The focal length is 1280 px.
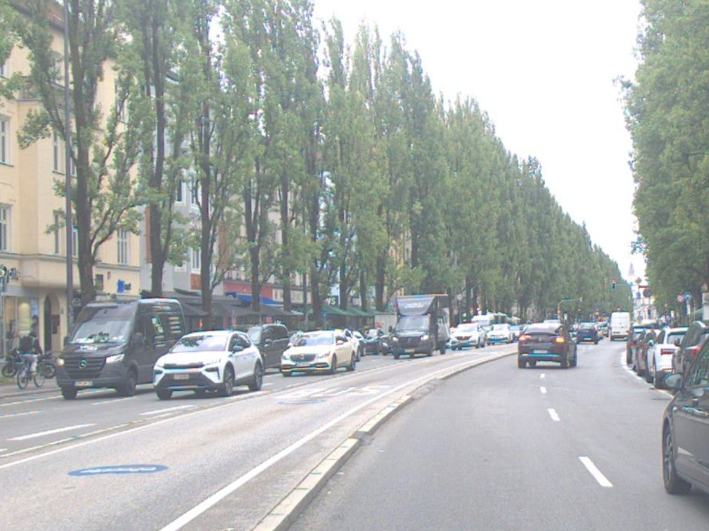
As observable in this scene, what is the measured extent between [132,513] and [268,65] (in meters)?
64.8

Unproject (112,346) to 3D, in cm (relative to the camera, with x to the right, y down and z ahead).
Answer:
(-662, 214, 3587)

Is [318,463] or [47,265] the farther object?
[47,265]

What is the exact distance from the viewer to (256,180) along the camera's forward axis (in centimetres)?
7651

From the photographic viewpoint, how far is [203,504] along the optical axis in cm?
1059

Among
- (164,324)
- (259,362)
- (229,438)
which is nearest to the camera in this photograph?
(229,438)

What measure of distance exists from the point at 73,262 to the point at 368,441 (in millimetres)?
36291

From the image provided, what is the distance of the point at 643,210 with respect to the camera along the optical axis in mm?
73988

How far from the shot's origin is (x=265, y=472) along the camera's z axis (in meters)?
12.7

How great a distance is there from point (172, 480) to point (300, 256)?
203ft

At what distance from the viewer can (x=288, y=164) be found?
2869 inches

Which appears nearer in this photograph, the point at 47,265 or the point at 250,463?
the point at 250,463

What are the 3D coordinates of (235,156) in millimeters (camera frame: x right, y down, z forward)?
(-6131, -5389, 67710)

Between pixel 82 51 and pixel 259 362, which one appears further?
pixel 82 51

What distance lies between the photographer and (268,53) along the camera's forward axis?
242ft

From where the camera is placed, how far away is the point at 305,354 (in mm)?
45868

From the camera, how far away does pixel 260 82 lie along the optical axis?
74.9 meters

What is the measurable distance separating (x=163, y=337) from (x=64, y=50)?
30301mm

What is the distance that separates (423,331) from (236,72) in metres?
15.7

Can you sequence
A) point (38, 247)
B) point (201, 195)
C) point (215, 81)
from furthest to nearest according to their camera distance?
point (201, 195), point (215, 81), point (38, 247)

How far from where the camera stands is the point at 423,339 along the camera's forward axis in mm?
65732

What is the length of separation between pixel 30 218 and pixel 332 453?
47875 millimetres

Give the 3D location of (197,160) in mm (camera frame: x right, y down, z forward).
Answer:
(-8089, -5169, 67730)
